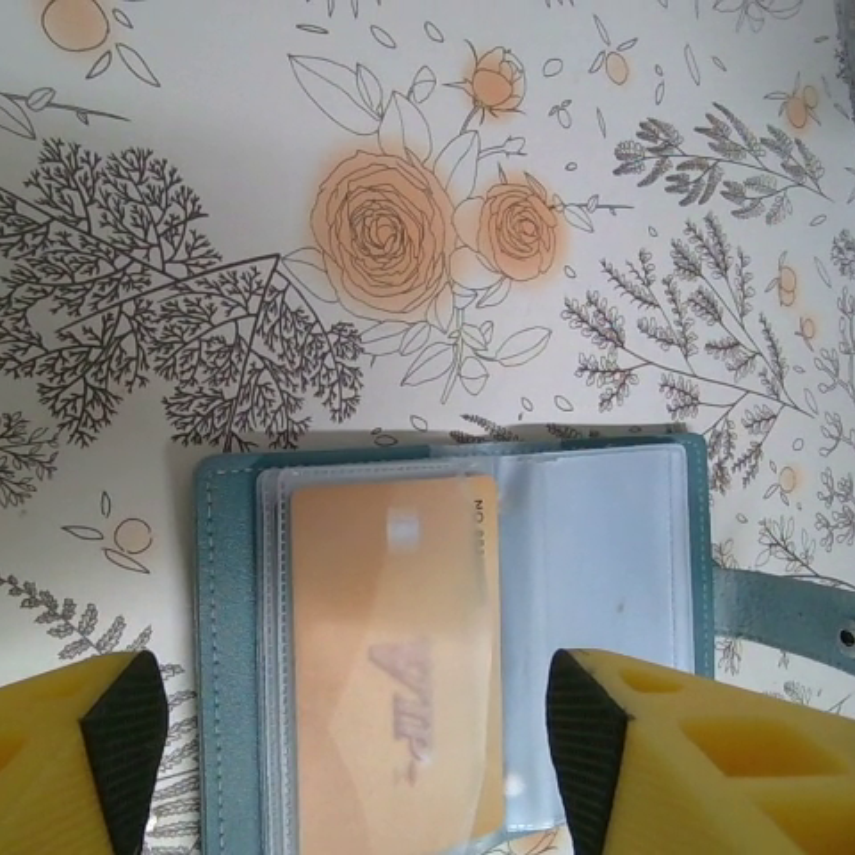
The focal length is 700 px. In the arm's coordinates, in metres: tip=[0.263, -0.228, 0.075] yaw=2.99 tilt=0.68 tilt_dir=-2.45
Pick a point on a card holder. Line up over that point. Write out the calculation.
Card holder: at (232, 642)
Going straight down, the gripper lands at: (228, 608)
Offset right in the image ≈ 0.001 m
Offset up in the image ≈ -0.007 m
Image right, in the arm's axes = (cos(yaw), sin(yaw)) = (cos(2.99), sin(2.99)) = (-0.989, 0.151)
Image up, in the arm's axes = (-sin(yaw), cos(yaw)) = (-0.151, -0.989)
Move = offset right * image right + offset up * image up = 0.001 * (-0.989, 0.151) + (-0.007) * (-0.151, -0.989) = (0.000, 0.007) m
Goal = tip + move = (0.263, -0.228) + (0.000, 0.007) = (0.263, -0.221) m
Distance to move = sqrt(0.000^2 + 0.007^2) = 0.007 m
Lined up to begin with (within 0.02 m)? 0.007 < 0.02, so yes
